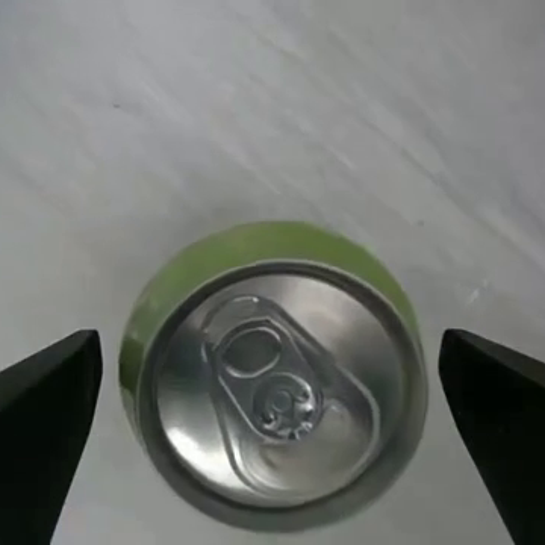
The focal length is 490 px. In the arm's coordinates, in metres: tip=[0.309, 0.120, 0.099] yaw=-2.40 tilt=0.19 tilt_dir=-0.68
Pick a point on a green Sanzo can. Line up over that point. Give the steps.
Green Sanzo can: at (268, 377)
Spot straight below the gripper: (280, 357)
Error right in the picture ~ -0.003 m
Error up in the picture ~ 0.001 m
Picture right, in the arm's axes = (cos(yaw), sin(yaw)) = (cos(-2.40), sin(-2.40)) = (-0.737, -0.675)
Picture up, in the arm's axes = (-sin(yaw), cos(yaw)) = (0.675, -0.737)
Move = error right * picture right + error up * picture up = -0.003 * (-0.737, -0.675) + 0.001 * (0.675, -0.737) = (0.003, 0.001) m
Goal = tip + move = (0.309, 0.120) + (0.003, 0.001) = (0.312, 0.121) m
Distance to move = sqrt(0.003**2 + 0.001**2) = 0.003 m
Lined up before moving (within 0.02 m)? 0.003 < 0.02, so yes
